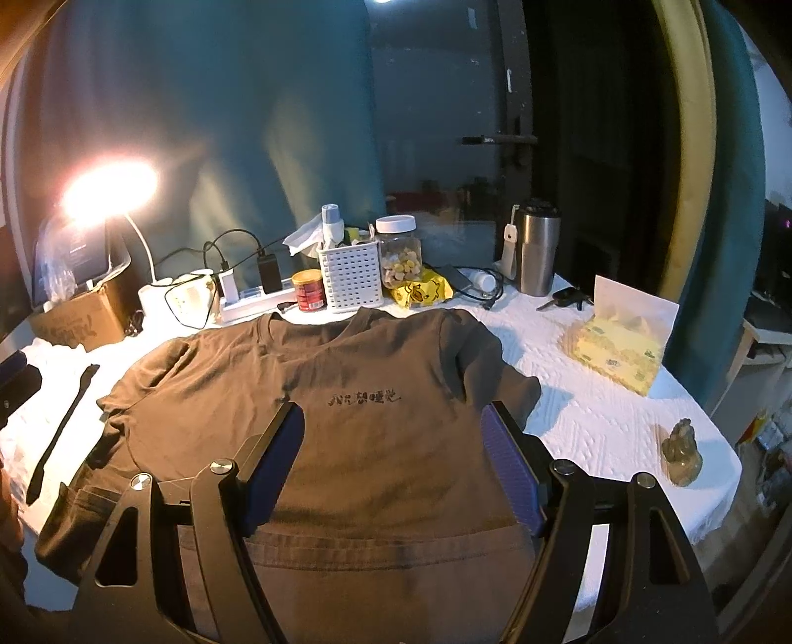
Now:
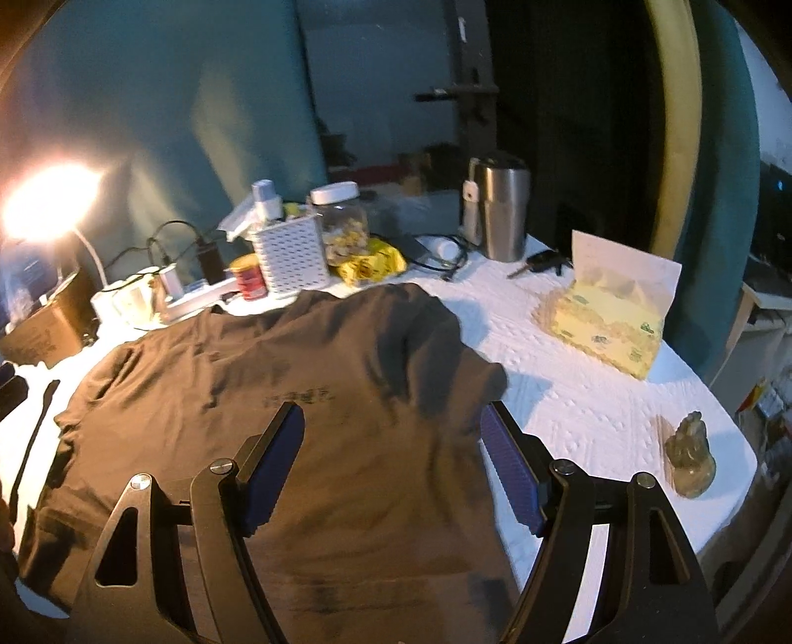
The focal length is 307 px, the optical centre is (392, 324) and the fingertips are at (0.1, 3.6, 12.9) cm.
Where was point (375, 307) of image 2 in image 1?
[436, 327]
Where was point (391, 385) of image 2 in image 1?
[451, 390]
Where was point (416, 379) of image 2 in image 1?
[471, 386]
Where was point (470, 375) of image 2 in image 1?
[511, 386]
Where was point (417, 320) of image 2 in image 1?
[468, 340]
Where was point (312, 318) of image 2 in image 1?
[377, 332]
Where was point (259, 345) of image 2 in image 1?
[328, 351]
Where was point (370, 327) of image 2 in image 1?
[432, 343]
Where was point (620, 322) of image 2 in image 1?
[628, 349]
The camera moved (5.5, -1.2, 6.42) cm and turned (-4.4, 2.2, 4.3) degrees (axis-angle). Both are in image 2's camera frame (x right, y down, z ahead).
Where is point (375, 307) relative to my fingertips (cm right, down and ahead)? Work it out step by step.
Same point in image 1: (436, 327)
Lens distortion: small
With the camera's turn undone = (436, 327) rotated by (4.4, -2.2, -4.3) degrees = (423, 301)
Disparity in x = 423 - 375 = 48 px
Pixels from centre = 423 - 392 = 31 px
Depth = (focal length × move right - pixels from centre × move ahead) / disparity = (307 × 5.5 - 31 × 6.42) / 48 = (1688.5 - 199.02) / 48 = 1489.48 / 48 = 31.0 cm
Right of the camera = (x - centre x) × depth / focal length = (375 - 392) × 31.0 / 307 = -1.7 cm
Down from the camera = (y - centre y) × depth / focal length = (307 - 324) × 31.0 / 307 = -1.7 cm
Offset = (right, down, depth) - fingertips = (-1.7, -1.7, 31.0) - (0.1, 3.6, 12.9) = (-1.8, -5.3, 18.1) cm
Between the fingers? no
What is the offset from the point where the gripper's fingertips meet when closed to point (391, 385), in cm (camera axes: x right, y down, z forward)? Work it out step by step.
Same point in image 1: (451, 390)
Lens distortion: small
With the camera's turn undone = (451, 390) rotated by (4.4, -2.2, -4.3) degrees = (442, 361)
Disparity in x = 442 - 391 = 51 px
Pixels from centre = 442 - 392 = 50 px
Depth = (focal length × move right - pixels from centre × move ahead) / disparity = (307 × 5.5 - 50 × 6.42) / 51 = (1688.5 - 321) / 51 = 1367.5 / 51 = 26.8 cm
Right of the camera = (x - centre x) × depth / focal length = (391 - 392) × 26.8 / 307 = -0.1 cm
Down from the camera = (y - centre y) × depth / focal length = (385 - 324) × 26.8 / 307 = 5.3 cm
Offset = (right, down, depth) - fingertips = (-0.1, 5.3, 26.8) - (0.1, 3.6, 12.9) = (-0.2, 1.7, 13.9) cm
Between the fingers? no
